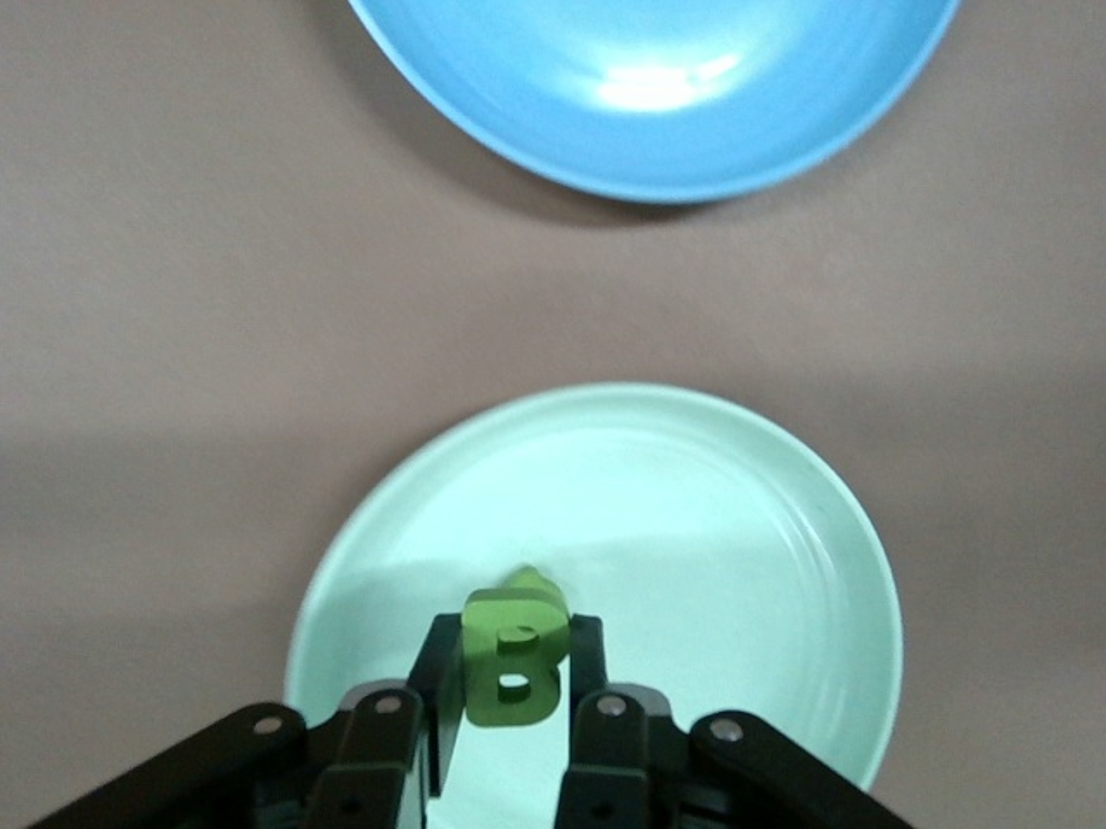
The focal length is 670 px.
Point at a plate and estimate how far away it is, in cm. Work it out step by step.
Location: (681, 518)
Endpoints: (335, 537), (895, 600)
Size in the image = sqrt((895 - 335)^2 + (600 - 537)^2) = 564 px
True size ≈ 18.0 cm
Depth = focal length * true size / size in the image = 670 * 18.0 / 564 = 21.4 cm
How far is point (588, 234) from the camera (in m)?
0.215
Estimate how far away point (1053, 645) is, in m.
0.264
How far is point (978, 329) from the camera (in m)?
0.241
